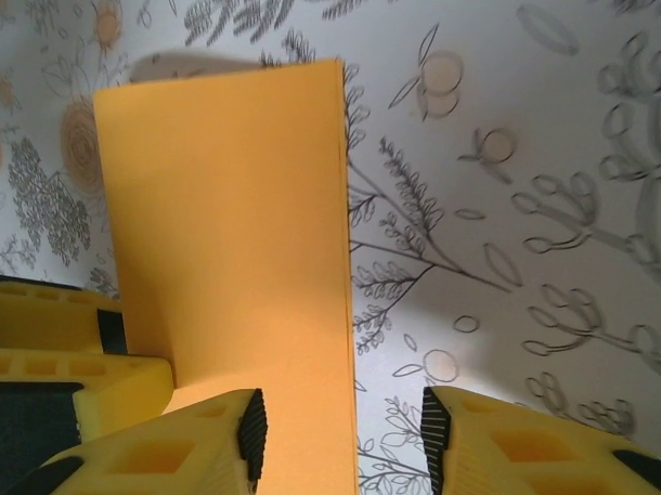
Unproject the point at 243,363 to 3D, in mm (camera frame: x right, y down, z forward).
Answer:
(-29, 38, 139)

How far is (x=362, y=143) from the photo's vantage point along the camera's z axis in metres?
0.11

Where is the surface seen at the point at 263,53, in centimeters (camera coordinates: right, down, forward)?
(-1.9, -5.5, 11.9)

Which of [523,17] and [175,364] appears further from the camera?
[175,364]

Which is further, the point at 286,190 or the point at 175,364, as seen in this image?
the point at 175,364

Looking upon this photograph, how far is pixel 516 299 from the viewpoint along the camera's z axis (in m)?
0.09

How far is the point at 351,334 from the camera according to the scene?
119mm

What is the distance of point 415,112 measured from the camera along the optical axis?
97 millimetres

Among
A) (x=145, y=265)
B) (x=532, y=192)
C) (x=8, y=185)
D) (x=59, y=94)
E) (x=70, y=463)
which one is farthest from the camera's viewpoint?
(x=8, y=185)

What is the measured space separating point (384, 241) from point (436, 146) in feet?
0.09

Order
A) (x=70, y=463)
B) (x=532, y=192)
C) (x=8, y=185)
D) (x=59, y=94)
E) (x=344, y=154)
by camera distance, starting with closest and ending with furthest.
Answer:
1. (x=70, y=463)
2. (x=532, y=192)
3. (x=344, y=154)
4. (x=59, y=94)
5. (x=8, y=185)

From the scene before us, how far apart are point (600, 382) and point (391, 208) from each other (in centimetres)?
5.9

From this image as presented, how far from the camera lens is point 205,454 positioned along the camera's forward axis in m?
0.06

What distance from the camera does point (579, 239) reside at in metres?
0.08

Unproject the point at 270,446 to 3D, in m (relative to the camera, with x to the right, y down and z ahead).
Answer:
(-0.020, 0.067, 0.141)

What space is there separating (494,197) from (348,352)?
0.06m

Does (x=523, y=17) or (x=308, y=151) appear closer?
(x=523, y=17)

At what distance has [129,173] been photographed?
0.14 meters

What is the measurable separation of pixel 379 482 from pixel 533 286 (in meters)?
0.08

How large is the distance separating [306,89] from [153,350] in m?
0.11

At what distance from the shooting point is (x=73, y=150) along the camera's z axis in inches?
7.51

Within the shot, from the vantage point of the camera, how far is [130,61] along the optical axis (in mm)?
154
